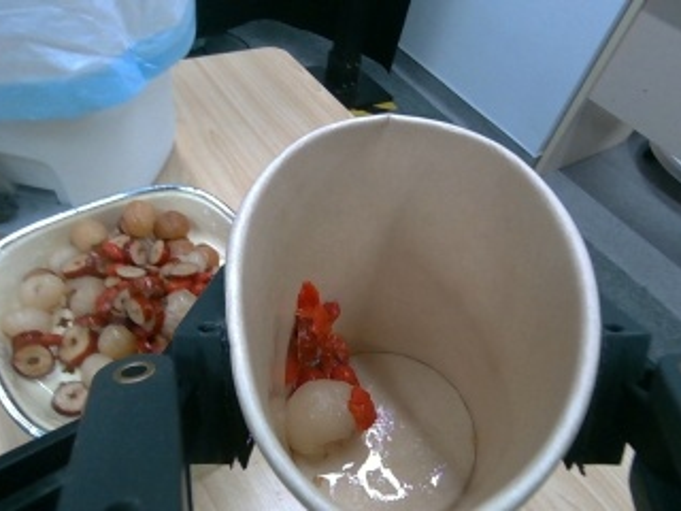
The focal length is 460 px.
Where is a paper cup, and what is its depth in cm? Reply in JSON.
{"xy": [399, 213], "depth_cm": 11.8}
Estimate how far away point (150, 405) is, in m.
0.06
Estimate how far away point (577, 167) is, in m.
1.68
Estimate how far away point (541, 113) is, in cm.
149.1
